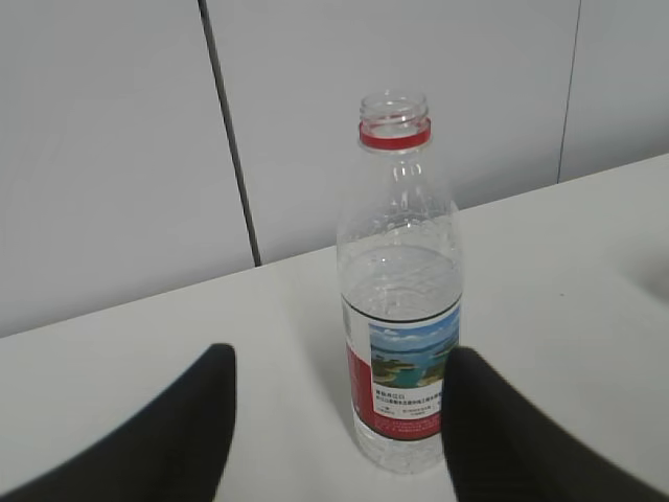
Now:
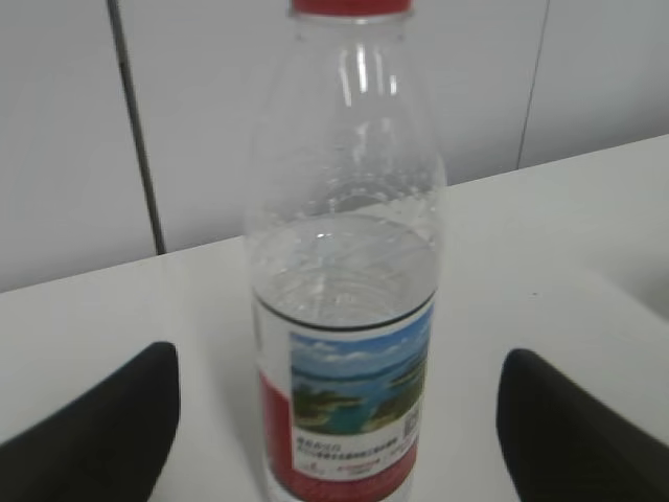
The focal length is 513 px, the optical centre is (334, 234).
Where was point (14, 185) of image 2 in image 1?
[155, 219]
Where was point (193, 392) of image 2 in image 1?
[296, 370]
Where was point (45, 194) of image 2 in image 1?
[176, 224]
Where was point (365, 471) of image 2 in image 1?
[421, 413]
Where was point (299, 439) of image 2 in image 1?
[377, 391]
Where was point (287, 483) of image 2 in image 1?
[370, 421]
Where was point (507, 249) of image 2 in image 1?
[542, 254]
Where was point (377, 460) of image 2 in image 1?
[429, 406]
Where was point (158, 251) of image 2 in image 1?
[255, 263]
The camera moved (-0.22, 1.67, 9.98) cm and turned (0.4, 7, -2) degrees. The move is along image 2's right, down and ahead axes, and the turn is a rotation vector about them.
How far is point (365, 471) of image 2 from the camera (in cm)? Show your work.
Match in image 1: (421, 413)
Lens distortion: small
With the camera's turn undone = (421, 413) rotated by (-0.4, -7, 2) degrees = (351, 417)
Parallax in y = 417 - 471 = -54 px
Pixels from centre = 417 - 234 = 183 px
Depth = (focal length * move down - pixels from centre * move ahead) / parallax = (513 * 1.67 - 183 * 9.98) / (-54) = (856.71 - 1826.34) / (-54) = -969.63 / (-54) = 18.0 cm
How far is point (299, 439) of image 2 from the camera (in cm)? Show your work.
Match in image 1: (377, 391)
Lens distortion: small
With the camera's turn undone = (377, 391) rotated by (-0.4, -7, 2) degrees = (309, 395)
Parallax in y = 395 - 439 = -44 px
Pixels from centre = 395 - 234 = 161 px
Depth = (focal length * move down - pixels from centre * move ahead) / parallax = (513 * 1.67 - 161 * 9.98) / (-44) = (856.71 - 1606.78) / (-44) = -750.07 / (-44) = 17.0 cm
